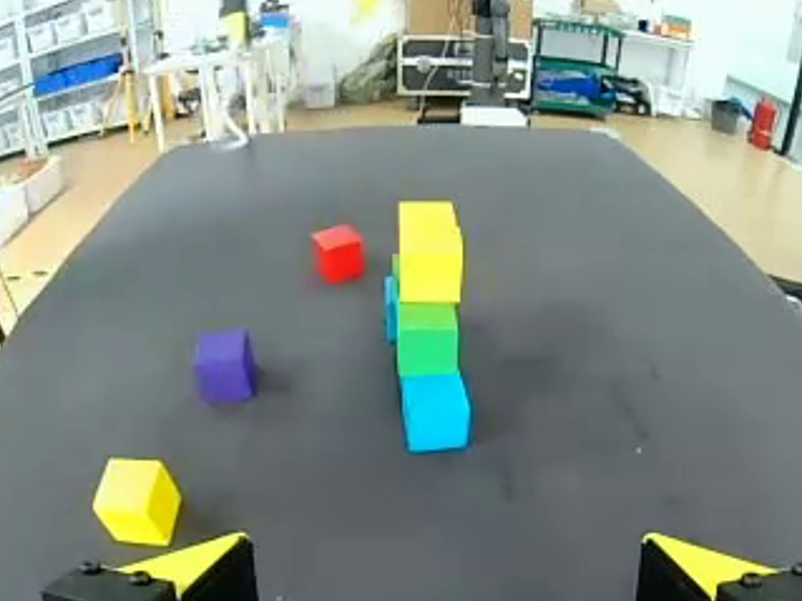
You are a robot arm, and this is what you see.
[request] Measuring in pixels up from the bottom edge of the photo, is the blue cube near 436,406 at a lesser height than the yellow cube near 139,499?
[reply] No.
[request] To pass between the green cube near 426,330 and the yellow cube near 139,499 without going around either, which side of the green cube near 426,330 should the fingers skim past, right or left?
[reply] Left.
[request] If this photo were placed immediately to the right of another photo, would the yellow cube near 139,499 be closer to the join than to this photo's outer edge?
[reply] Yes.
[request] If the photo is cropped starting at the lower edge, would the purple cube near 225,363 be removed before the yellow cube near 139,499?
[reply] No.
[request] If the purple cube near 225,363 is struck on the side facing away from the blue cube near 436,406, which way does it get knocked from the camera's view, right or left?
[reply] Right.
